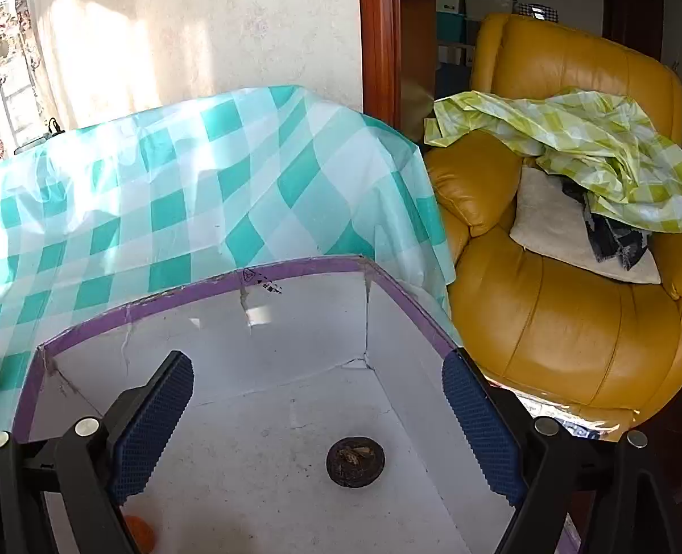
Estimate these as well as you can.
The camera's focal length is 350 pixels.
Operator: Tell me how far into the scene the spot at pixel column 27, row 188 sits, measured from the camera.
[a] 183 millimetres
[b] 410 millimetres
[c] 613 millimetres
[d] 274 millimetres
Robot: b
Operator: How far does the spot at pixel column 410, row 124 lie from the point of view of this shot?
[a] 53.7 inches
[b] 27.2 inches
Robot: b
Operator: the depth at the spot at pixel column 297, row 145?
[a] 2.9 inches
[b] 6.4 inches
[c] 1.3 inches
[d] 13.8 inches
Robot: d
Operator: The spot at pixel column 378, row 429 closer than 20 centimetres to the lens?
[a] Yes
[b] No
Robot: b
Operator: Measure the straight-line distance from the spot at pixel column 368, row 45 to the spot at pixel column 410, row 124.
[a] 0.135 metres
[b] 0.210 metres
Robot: b
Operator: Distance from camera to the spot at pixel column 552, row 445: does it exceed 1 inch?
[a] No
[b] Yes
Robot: b
